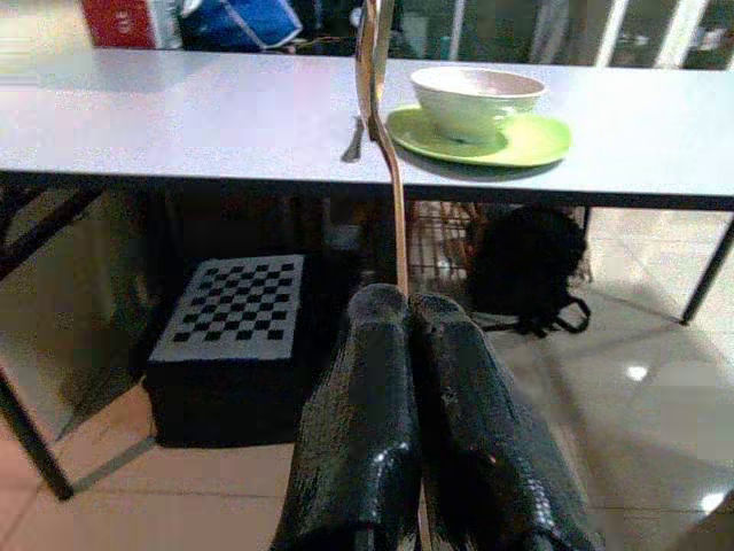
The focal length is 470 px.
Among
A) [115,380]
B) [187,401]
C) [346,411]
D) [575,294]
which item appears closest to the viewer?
[346,411]

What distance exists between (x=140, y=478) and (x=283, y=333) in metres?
0.388

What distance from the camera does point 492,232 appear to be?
3.862 ft

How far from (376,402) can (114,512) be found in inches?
39.31

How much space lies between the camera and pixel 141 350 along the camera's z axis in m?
0.877

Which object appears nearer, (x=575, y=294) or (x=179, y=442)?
(x=179, y=442)

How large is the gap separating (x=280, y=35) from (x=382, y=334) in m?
1.142

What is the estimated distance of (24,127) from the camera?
0.522m

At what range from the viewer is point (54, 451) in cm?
93.9

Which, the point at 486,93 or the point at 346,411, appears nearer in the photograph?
the point at 346,411

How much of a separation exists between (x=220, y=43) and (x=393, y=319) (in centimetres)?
115.5

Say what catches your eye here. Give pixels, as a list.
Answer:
- thin utensil (379, 138)

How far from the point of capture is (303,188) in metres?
0.427

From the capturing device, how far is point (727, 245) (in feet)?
3.559

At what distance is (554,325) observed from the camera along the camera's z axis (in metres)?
1.228

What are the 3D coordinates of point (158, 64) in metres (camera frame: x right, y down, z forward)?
(-0.376, -0.372, 0.837)

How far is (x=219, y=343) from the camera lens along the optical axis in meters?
0.875

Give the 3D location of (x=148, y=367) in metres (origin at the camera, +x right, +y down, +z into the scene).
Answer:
(-0.393, 0.174, 0.835)
